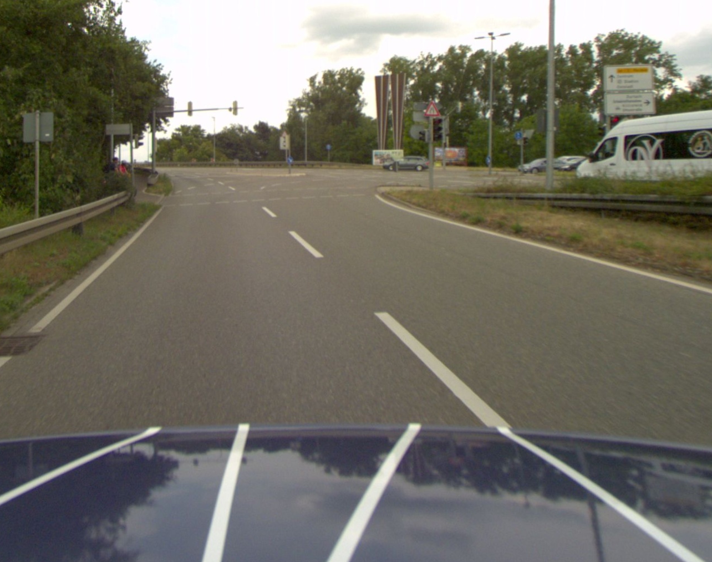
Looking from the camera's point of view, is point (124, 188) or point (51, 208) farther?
point (124, 188)

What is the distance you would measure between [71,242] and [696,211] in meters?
10.6

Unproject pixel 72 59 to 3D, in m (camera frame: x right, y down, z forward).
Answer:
(-8.72, -6.64, 13.24)

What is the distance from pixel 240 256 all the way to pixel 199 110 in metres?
32.2

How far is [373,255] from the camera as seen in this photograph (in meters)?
9.08

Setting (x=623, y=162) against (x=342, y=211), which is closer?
(x=342, y=211)

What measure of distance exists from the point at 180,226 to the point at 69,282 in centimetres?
651

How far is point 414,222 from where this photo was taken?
1315 centimetres

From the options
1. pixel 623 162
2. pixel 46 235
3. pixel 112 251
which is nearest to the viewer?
pixel 46 235

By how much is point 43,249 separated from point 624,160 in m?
16.4

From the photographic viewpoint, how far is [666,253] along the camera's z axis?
8837 mm

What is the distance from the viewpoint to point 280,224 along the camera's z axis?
43.4ft

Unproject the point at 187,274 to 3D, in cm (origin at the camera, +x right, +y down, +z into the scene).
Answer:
(-262, -5, 755)

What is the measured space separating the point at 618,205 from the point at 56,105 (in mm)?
13447

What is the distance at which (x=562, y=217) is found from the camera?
1316cm

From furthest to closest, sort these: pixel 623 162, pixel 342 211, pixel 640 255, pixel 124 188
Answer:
pixel 623 162 > pixel 342 211 > pixel 124 188 > pixel 640 255

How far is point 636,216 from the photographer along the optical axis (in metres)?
10.9

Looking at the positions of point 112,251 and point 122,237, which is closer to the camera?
point 112,251

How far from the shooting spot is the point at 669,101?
84504mm

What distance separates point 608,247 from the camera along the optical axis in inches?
364

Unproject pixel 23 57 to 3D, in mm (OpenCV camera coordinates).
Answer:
(-9007, -5887, 11367)

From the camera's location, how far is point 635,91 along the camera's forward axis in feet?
89.2

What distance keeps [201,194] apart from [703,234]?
20.0 meters
